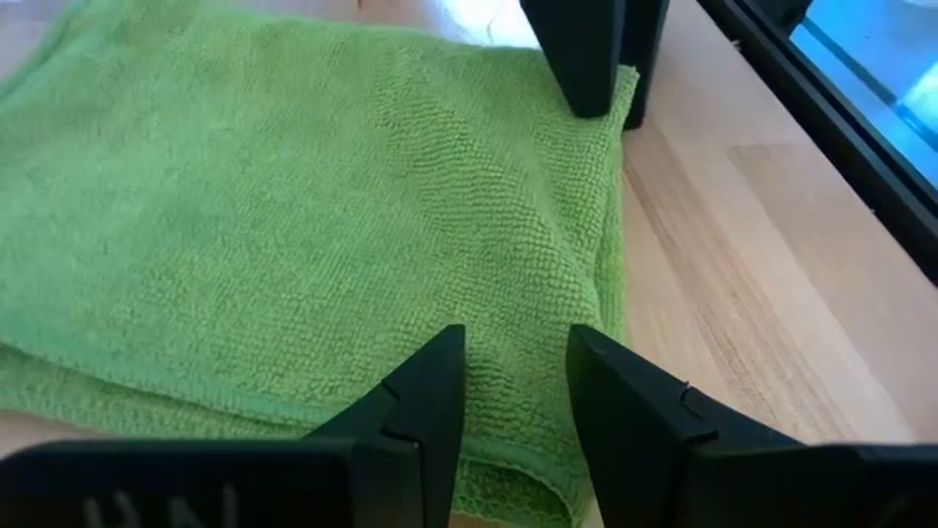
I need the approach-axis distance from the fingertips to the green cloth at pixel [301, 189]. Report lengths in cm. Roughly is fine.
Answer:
Roughly 5 cm.
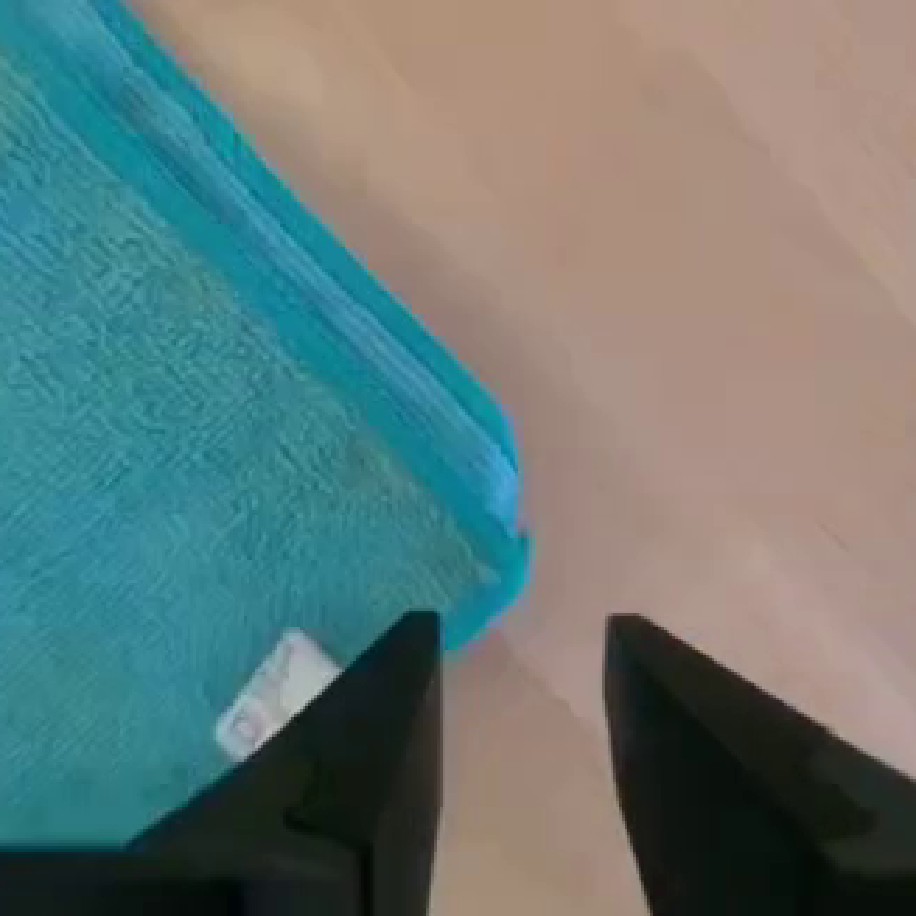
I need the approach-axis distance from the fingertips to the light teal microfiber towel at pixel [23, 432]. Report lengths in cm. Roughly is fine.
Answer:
Roughly 5 cm.
